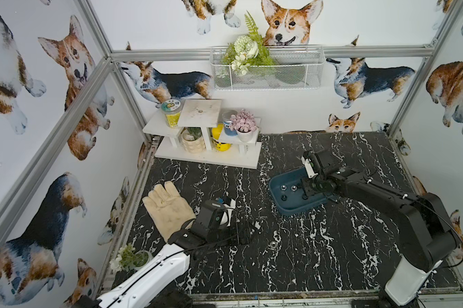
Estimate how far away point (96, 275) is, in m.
0.868
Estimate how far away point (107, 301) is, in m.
0.436
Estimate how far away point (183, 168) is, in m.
1.120
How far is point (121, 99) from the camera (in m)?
1.049
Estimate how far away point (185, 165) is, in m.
1.128
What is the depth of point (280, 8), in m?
0.852
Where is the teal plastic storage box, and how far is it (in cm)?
(288, 192), 103.0 cm
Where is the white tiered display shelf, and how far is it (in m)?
(200, 137), 1.108 m
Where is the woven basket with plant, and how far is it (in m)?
(193, 142), 1.105 m
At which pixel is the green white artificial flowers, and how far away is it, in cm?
(249, 49), 78.8 cm
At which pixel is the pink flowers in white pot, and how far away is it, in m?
(243, 122), 0.915 m
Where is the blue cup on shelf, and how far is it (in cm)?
(226, 114), 98.5 cm
